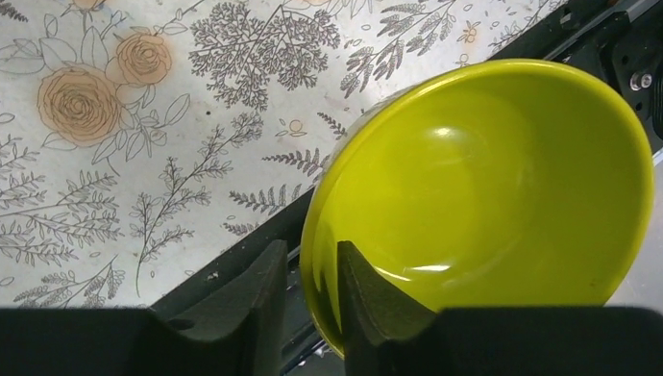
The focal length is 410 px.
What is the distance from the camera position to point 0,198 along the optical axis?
0.210 meters

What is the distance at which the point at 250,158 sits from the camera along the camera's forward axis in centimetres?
24.5

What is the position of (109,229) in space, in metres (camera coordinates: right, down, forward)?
(-0.127, 0.023, 0.230)

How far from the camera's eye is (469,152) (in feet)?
0.520

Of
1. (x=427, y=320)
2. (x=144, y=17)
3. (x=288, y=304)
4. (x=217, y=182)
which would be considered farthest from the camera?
(x=288, y=304)

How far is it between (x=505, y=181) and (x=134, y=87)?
189 mm

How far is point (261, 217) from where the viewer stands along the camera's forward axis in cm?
25.6

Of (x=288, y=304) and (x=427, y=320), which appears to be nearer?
(x=427, y=320)

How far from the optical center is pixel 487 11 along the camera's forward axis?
0.268 metres

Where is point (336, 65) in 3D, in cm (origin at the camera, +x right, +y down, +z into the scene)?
(0.3, -7.3, 24.7)

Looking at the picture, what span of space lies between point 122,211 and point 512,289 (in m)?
0.203

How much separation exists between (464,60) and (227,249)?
0.195 meters

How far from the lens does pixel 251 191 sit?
0.250 metres

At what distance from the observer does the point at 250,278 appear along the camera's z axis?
0.337 ft

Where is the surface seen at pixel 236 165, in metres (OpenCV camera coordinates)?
(-0.056, -0.013, 0.244)

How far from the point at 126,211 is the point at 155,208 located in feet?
0.051

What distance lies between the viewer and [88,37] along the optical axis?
8.07 inches

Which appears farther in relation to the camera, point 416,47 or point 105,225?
point 416,47

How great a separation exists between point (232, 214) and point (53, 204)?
96 mm

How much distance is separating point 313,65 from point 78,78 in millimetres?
126

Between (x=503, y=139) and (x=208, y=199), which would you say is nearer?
(x=503, y=139)

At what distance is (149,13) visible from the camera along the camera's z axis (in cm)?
21.1

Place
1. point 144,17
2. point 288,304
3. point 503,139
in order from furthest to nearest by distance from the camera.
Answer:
point 288,304 > point 144,17 > point 503,139
